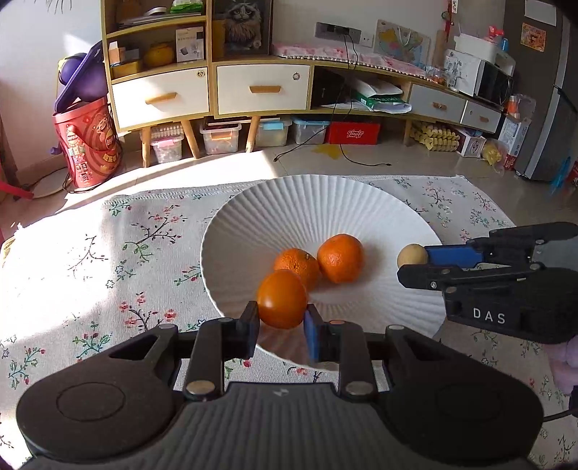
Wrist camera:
Set the gripper width for the smooth orange fruit at (282, 299): how wide is it in cm?

2.9

What is the distance between the flowered cloth at (108, 260) and the ribbed white plate at (325, 203), measured point to point in cm?

23.0

